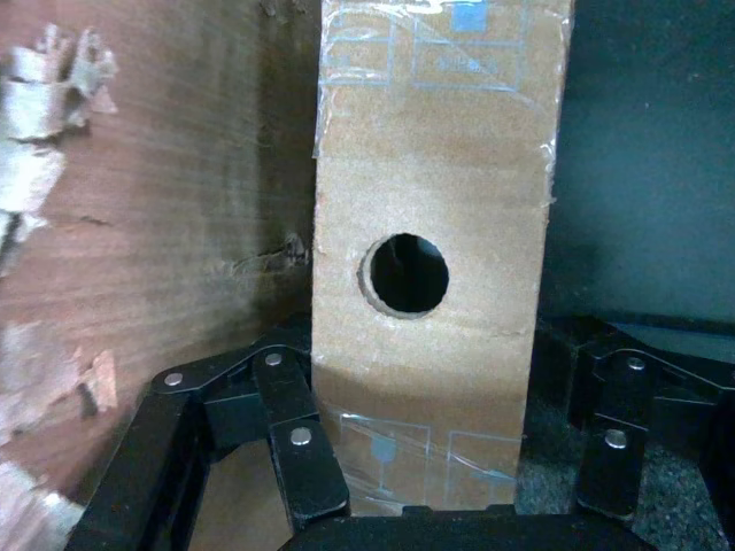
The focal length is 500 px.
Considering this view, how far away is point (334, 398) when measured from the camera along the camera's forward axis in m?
0.121

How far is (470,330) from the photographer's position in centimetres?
11.1

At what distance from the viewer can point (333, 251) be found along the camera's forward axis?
0.381ft

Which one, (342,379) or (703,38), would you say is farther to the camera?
(703,38)

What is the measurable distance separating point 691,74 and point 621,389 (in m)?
0.165

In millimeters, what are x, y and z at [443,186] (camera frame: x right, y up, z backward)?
(17, 19, -108)

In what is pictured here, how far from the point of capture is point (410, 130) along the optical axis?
10.8 centimetres

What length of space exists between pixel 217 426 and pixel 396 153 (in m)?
0.074

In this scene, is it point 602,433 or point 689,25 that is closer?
point 602,433

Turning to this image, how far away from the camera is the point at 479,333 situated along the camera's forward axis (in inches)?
4.37

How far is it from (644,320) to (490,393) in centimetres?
14.7

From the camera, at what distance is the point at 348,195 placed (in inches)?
4.46

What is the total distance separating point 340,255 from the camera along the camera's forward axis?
0.116 meters

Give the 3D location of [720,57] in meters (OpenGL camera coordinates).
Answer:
(0.145, 0.089, -0.195)

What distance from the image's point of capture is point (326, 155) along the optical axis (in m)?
0.113

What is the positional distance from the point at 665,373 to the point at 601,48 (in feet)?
0.511

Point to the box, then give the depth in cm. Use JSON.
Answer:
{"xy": [426, 172], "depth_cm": 10.9}

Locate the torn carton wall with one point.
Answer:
[139,229]
